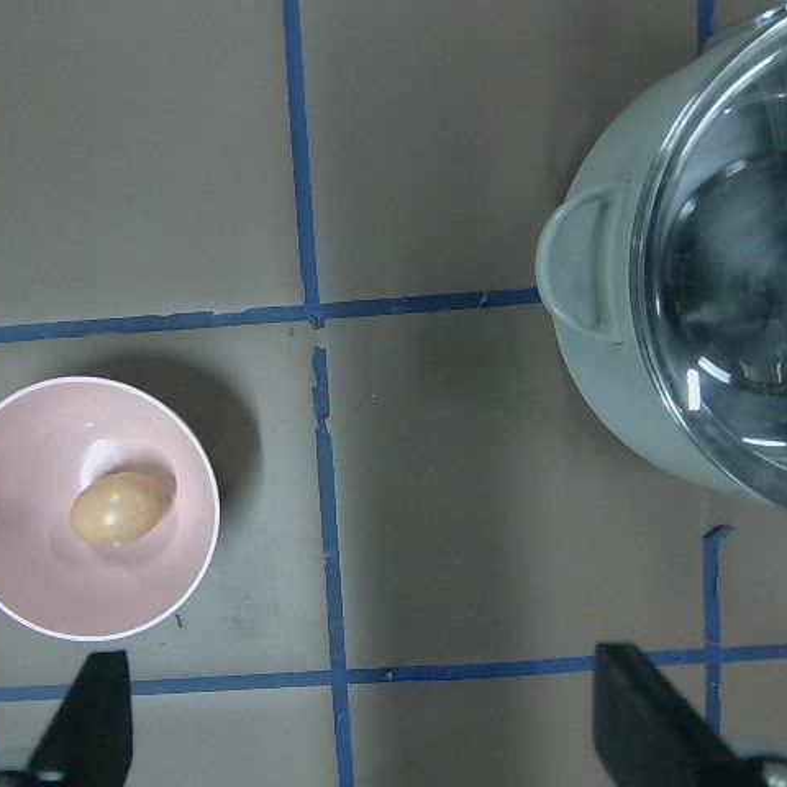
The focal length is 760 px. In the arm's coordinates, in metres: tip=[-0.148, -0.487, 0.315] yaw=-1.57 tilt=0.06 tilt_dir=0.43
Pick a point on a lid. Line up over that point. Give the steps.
Lid: at (725, 271)
Where the gripper would land: (335, 457)
Gap right in the image ≈ 0.214 m
Gap up in the image ≈ 0.107 m
Image right, in the arm's axes = (cos(yaw), sin(yaw)) = (cos(-1.57), sin(-1.57)) = (0.001, -1.000)
Image up, in the arm's axes = (-sin(yaw), cos(yaw)) = (1.000, 0.001)
Move = gap right · image right + gap up · image up = 0.214 · (0.001, -1.000) + 0.107 · (1.000, 0.001) = (0.107, -0.214) m
New position = tip + move = (-0.148, -0.487) + (0.107, -0.214) = (-0.041, -0.701) m
Distance to move = √(0.107² + (-0.214)²) = 0.239 m
Lined up already (within 0.02 m)? 0.239 ≥ 0.02, so no
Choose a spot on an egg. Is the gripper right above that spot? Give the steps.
Egg: at (120, 507)
Where the gripper would land: (335, 457)
Gap right in the image ≈ -0.127 m
Gap up in the image ≈ -0.022 m
Image right, in the arm's axes = (cos(yaw), sin(yaw)) = (cos(-1.57), sin(-1.57)) = (0.001, -1.000)
Image up, in the arm's axes = (-sin(yaw), cos(yaw)) = (1.000, 0.001)
Move = gap right · image right + gap up · image up = -0.127 · (0.001, -1.000) + (-0.022) · (1.000, 0.001) = (-0.022, 0.127) m
New position = tip + move = (-0.148, -0.487) + (-0.022, 0.127) = (-0.170, -0.360) m
Distance to move = √((-0.022)² + 0.127²) = 0.129 m
Lined up (within 0.02 m)? 0.129 ≥ 0.02, so no
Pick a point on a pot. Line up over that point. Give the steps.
Pot: at (627, 258)
Where the gripper would land: (335, 457)
Gap right in the image ≈ 0.129 m
Gap up in the image ≈ 0.106 m
Image right, in the arm's axes = (cos(yaw), sin(yaw)) = (cos(-1.57), sin(-1.57)) = (0.001, -1.000)
Image up, in the arm's axes = (-sin(yaw), cos(yaw)) = (1.000, 0.001)
Move = gap right · image right + gap up · image up = 0.129 · (0.001, -1.000) + 0.106 · (1.000, 0.001) = (0.106, -0.129) m
New position = tip + move = (-0.148, -0.487) + (0.106, -0.129) = (-0.042, -0.616) m
Distance to move = √(0.106² + (-0.129)²) = 0.167 m
Lined up already (within 0.02 m)? 0.167 ≥ 0.02, so no
